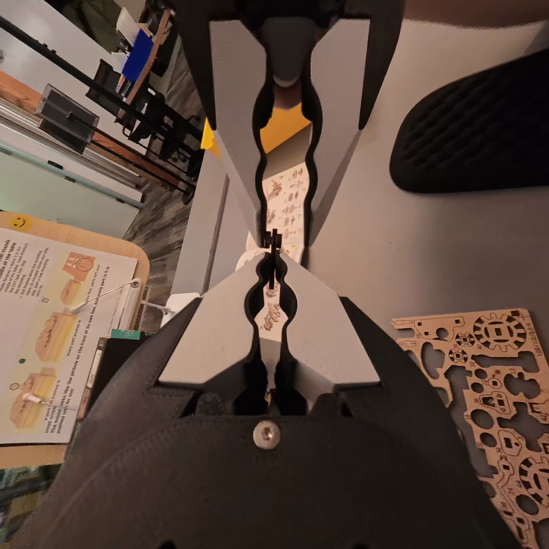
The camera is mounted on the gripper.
Ranking the surface at (505, 74) and the surface at (545, 446) by depth, the farther comes out as the surface at (505, 74).
In the real scene, the surface at (285, 52) and the surface at (32, 232) are separated by 447 mm, point to point.
Comparing how far the surface at (32, 232) and the surface at (36, 69) are from the camera, the nearer is the surface at (32, 232).
